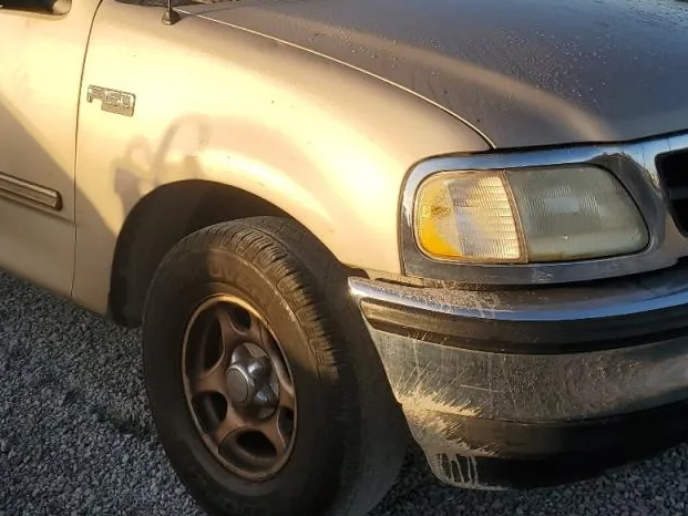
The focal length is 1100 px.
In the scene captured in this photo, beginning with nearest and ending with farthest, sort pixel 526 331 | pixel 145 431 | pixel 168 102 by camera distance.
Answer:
pixel 526 331 < pixel 168 102 < pixel 145 431

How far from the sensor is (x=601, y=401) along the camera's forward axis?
2.31 m

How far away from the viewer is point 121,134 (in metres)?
2.88

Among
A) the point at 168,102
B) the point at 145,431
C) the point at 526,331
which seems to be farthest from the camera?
the point at 145,431

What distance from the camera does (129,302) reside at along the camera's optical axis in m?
3.14

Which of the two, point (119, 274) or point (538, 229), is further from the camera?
point (119, 274)

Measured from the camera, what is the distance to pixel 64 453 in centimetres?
326

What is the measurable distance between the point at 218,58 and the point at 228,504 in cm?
112

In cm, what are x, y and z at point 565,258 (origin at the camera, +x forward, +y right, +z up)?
(233, 46, 0)

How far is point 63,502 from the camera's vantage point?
3.00m

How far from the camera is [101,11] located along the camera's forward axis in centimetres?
300

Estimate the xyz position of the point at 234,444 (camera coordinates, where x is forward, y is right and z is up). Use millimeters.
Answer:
(2842, -283, -475)

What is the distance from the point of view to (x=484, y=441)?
2339mm

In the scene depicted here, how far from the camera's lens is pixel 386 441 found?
2534mm

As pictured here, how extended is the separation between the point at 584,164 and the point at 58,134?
1.53 m

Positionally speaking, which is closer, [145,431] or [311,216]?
[311,216]

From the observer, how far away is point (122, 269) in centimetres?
305

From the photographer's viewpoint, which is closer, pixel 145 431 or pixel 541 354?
pixel 541 354

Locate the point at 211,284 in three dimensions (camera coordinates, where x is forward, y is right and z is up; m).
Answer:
(2.67, -0.32, -0.06)

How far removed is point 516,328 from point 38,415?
1849 millimetres

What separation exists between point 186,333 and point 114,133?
58cm

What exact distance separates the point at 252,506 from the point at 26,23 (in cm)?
156

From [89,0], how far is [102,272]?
0.78 m
